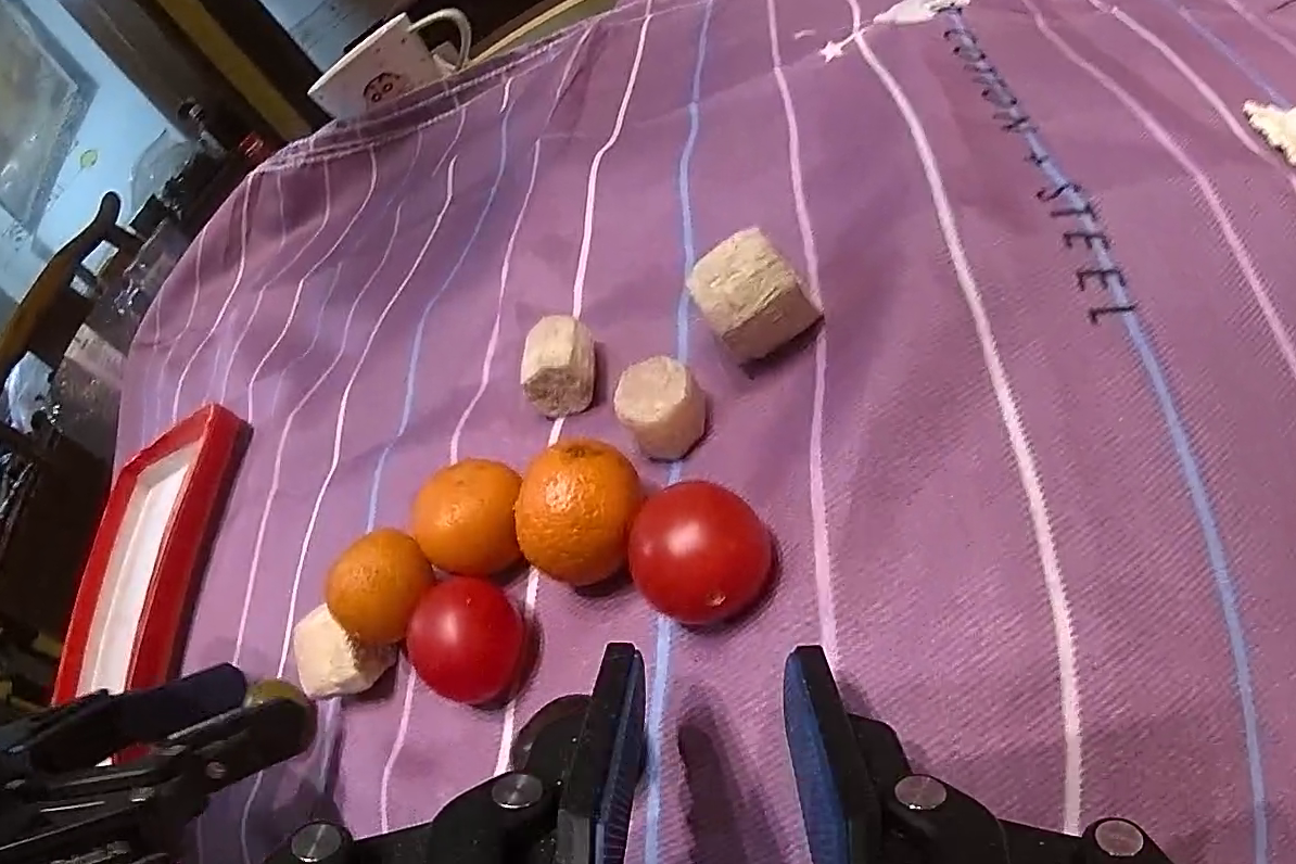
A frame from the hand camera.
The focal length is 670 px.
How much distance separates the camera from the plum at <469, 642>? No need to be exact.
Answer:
It's about 15 cm away.
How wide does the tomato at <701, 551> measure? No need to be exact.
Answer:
Somewhere near 3 cm.
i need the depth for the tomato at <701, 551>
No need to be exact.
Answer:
Approximately 14 cm.
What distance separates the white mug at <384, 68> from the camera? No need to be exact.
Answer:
That's 39 cm.
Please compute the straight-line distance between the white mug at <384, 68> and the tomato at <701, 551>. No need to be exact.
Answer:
About 49 cm apart.
